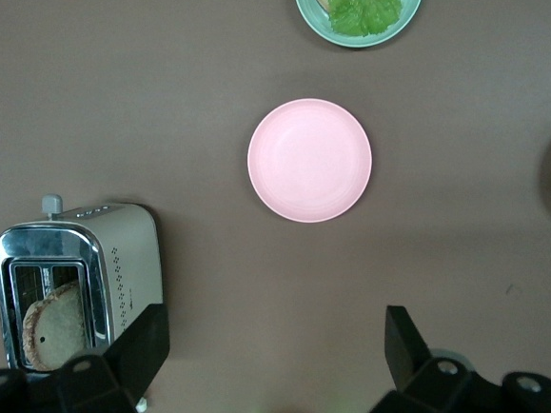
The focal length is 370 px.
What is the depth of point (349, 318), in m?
0.65
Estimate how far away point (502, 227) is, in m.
0.61
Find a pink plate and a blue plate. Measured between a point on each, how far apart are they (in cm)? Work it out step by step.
Pink plate: at (308, 150), depth: about 61.2 cm
Blue plate: at (314, 15), depth: about 58.0 cm
Difference across the image: about 21.1 cm
Depth difference = 61.2 - 58.0 = 3.2 cm
Total distance = sqrt(difference across the image^2 + depth difference^2) = sqrt(21.1^2 + 3.2^2) = 21.3 cm
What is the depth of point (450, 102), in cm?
59.3
